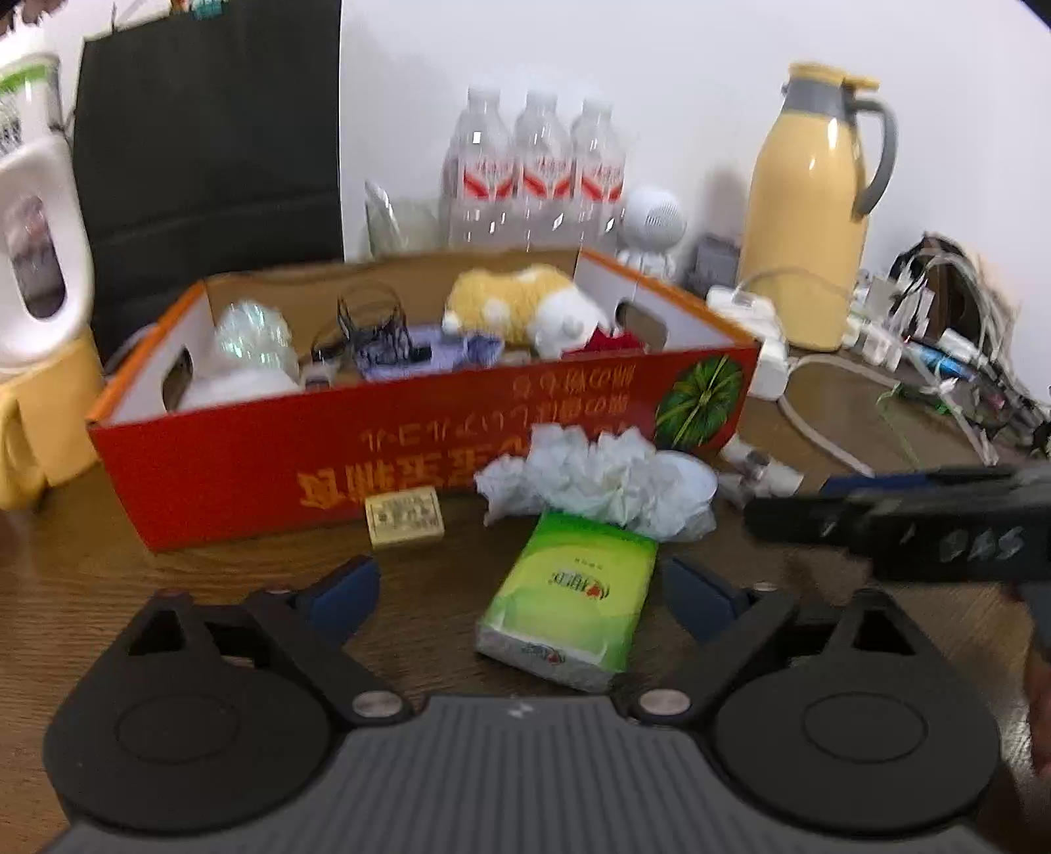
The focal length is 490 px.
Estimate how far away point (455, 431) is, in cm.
20.0
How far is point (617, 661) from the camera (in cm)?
14.1
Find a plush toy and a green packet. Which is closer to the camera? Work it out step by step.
Plush toy: pixel (534, 307), depth ≈ 34.7 cm
Green packet: pixel (559, 618), depth ≈ 15.2 cm
Comparison: 15.2 < 34.7
Answer: green packet
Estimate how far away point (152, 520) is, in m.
0.168
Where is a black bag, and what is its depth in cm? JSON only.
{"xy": [205, 140], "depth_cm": 27.4}
